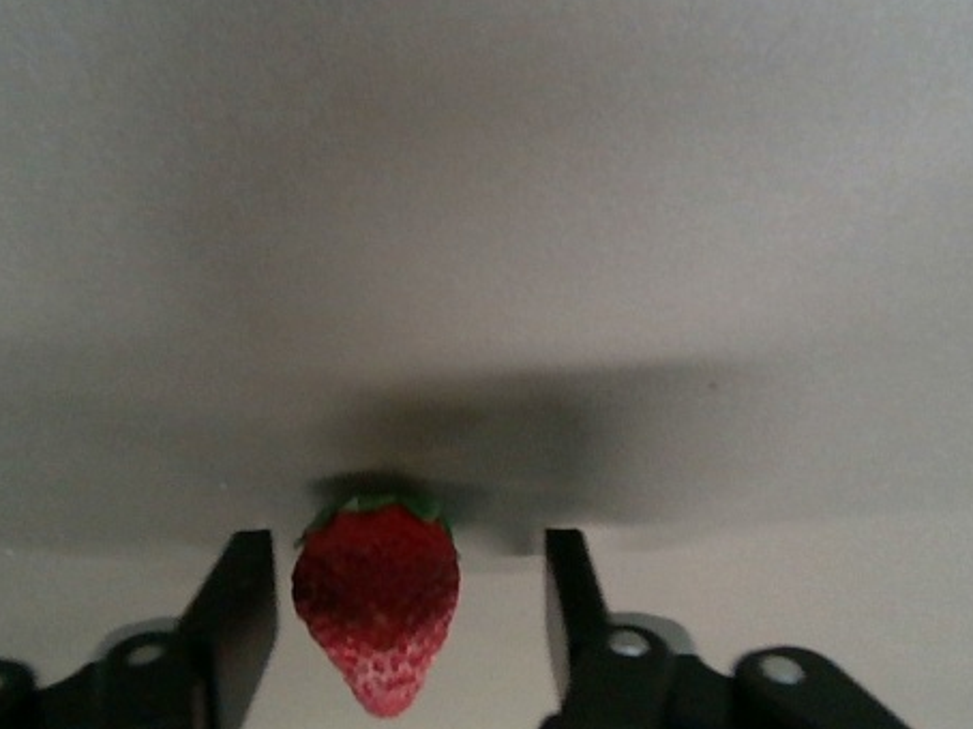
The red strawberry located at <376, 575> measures 3 cm across.
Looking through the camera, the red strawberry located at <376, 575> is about 15 cm away.
